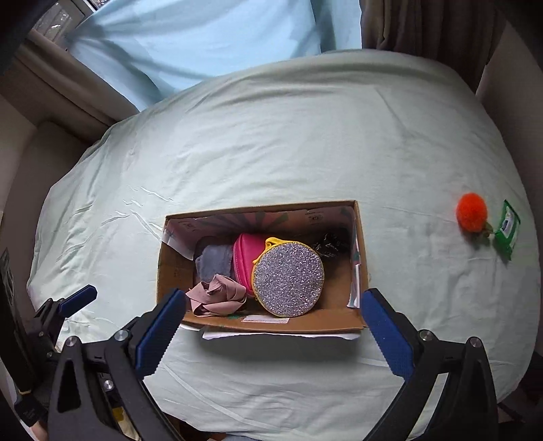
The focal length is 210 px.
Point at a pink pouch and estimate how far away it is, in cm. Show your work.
Pixel: (249, 245)
Edge pixels: (240, 284), (252, 233)
Span in pixels = √((252 − 240)² + (284 − 233)²) = 52 px
Physical span ≈ 8.1 cm
Distance from the camera = focal length × physical span / span in pixels = 210 × 8.1 / 52 = 32.7 cm
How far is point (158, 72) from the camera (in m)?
0.69
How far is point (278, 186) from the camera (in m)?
0.40
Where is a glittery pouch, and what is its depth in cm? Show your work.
Pixel: (287, 277)
Edge pixels: (280, 316), (294, 241)
Span in pixels = √((294 − 280)² + (316 − 241)²) = 76 px
Physical span ≈ 10.7 cm
Distance from the camera = focal length × physical span / span in pixels = 210 × 10.7 / 76 = 29.6 cm
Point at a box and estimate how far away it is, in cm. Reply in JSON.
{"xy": [345, 273], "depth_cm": 31.8}
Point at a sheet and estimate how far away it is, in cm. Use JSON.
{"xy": [387, 130], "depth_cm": 36.5}
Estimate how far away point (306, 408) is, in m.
0.26
